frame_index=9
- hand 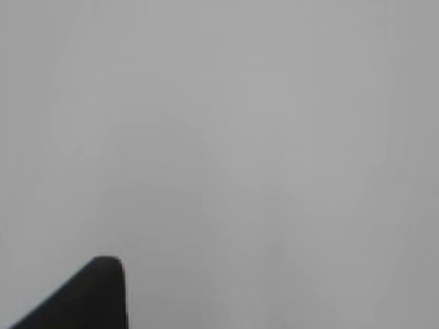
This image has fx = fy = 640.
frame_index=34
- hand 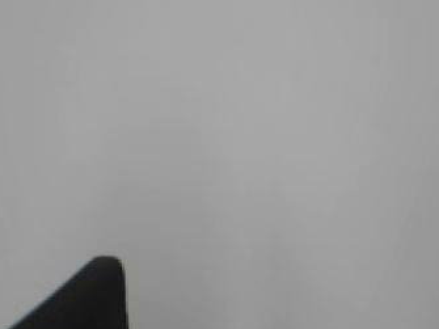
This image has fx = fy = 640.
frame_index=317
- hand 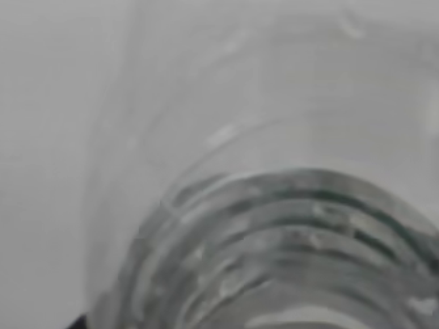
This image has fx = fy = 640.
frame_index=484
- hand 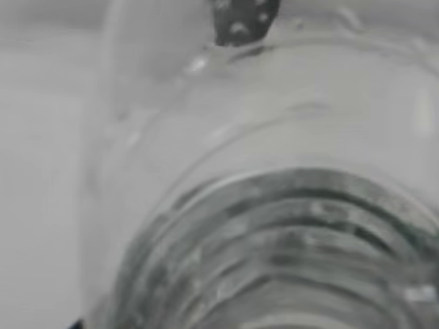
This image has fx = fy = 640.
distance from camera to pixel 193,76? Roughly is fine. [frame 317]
The camera sees pixel 193,76 at a depth of 11 inches.

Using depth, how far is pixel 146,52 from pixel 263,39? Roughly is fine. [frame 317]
As the crow flies, pixel 146,52 to pixel 263,39 is 2 inches.

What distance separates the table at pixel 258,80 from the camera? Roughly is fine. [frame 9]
In camera coordinates, the table at pixel 258,80 has a depth of 18 inches.

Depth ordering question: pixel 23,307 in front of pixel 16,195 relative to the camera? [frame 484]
Yep

